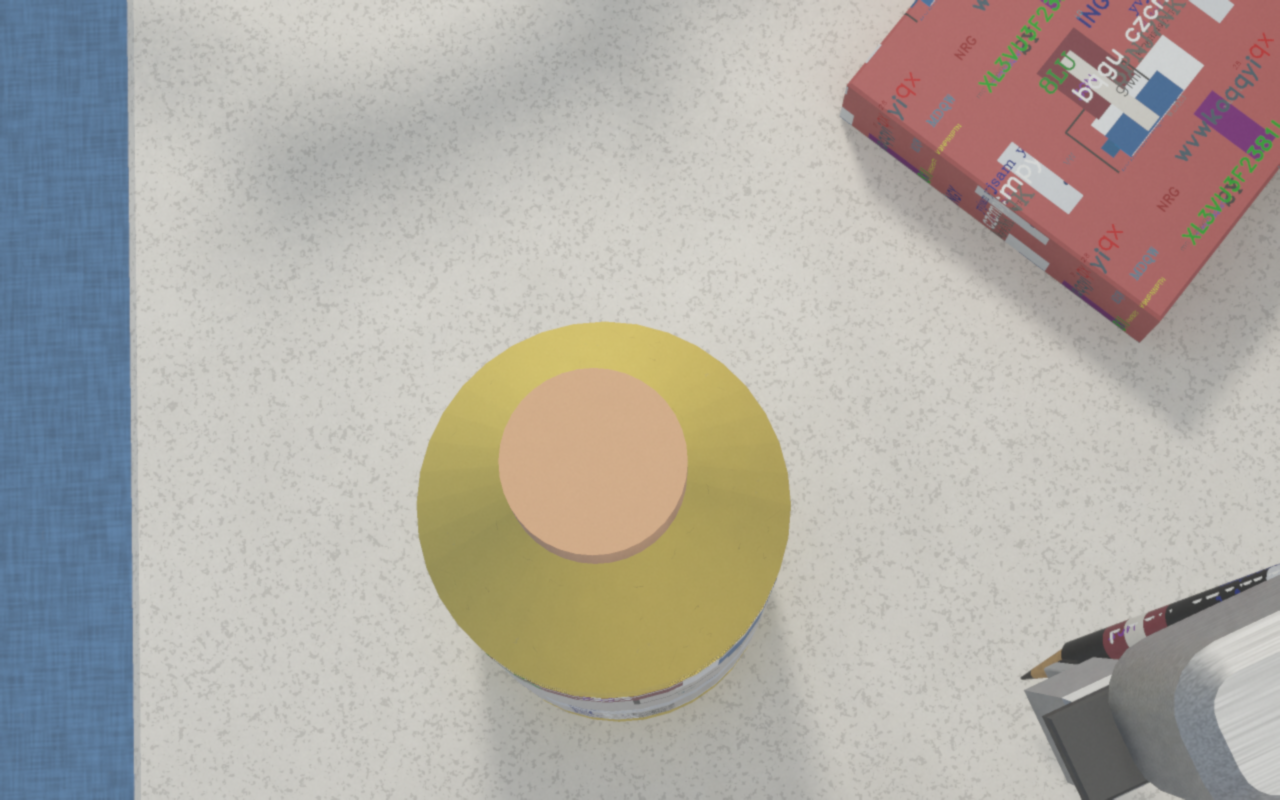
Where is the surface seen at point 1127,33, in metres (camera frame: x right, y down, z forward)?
(0.111, -0.084, 0.546)

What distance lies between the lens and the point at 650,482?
378mm

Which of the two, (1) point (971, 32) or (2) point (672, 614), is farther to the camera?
(1) point (971, 32)

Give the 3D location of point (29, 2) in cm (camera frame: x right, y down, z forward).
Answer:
(-36.4, -23.7, 142.8)

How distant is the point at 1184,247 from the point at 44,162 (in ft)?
3.28

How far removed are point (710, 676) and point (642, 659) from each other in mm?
68

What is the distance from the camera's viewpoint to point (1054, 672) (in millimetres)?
443

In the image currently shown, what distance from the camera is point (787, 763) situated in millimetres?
545

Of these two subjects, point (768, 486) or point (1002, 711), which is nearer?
point (768, 486)

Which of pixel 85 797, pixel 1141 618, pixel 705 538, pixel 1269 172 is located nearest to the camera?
pixel 705 538

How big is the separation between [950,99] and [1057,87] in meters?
0.02

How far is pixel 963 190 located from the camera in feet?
1.81

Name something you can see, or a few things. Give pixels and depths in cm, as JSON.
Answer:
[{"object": "bottle", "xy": [606, 517], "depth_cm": 37.7}]

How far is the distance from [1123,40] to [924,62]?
0.150 ft

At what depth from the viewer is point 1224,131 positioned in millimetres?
541

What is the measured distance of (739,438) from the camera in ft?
1.38

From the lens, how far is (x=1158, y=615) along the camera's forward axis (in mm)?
496

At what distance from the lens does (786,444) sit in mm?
557
